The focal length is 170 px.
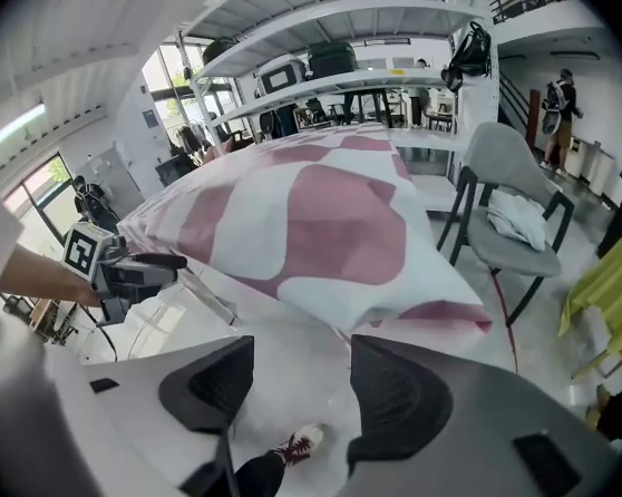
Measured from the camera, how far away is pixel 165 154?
2927 mm

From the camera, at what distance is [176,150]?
3099mm

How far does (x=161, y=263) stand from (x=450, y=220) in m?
0.97

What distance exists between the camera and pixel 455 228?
1.08 metres

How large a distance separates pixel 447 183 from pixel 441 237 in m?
0.94

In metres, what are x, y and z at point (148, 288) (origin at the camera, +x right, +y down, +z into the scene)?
(-0.245, 0.059, 0.190)

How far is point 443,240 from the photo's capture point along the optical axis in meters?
0.73

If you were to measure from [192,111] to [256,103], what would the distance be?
16.271ft

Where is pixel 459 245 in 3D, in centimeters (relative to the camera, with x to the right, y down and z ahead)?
(54.9, -1.3, 51.3)

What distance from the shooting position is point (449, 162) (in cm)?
125.7

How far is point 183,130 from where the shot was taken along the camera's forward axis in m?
3.09

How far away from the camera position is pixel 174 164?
10.090 ft

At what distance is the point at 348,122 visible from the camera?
1622 millimetres

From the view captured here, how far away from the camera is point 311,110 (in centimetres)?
384.4

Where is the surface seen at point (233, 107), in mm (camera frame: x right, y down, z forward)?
(-2677, -5035, 4642)
